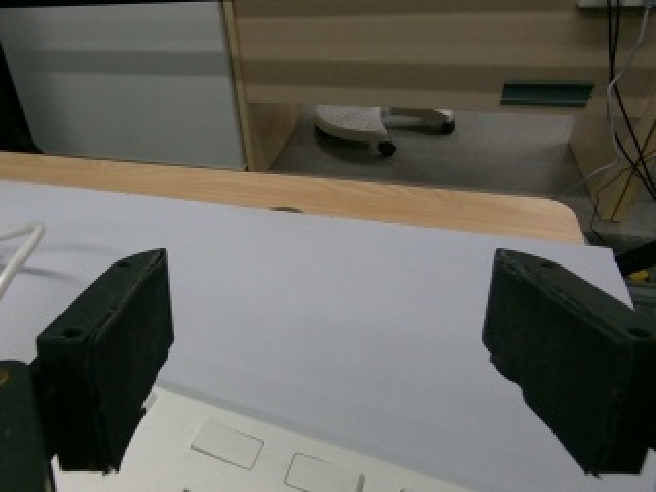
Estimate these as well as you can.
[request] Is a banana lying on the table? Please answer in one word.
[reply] No
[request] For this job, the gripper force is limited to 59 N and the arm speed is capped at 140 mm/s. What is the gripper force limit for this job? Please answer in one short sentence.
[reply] The gripper force limit is 59 N.
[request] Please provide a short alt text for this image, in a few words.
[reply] Open black gripper above a pale tabletop
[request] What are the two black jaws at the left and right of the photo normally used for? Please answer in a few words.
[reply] Gripping and holding objects
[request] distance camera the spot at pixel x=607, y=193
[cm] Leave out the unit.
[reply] 141.1
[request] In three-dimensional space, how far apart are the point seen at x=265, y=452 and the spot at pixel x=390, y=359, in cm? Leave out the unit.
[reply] 9.4
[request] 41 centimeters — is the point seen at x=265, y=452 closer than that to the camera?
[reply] yes
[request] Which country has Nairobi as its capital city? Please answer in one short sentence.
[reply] Nairobi is the capital city of Kenya.
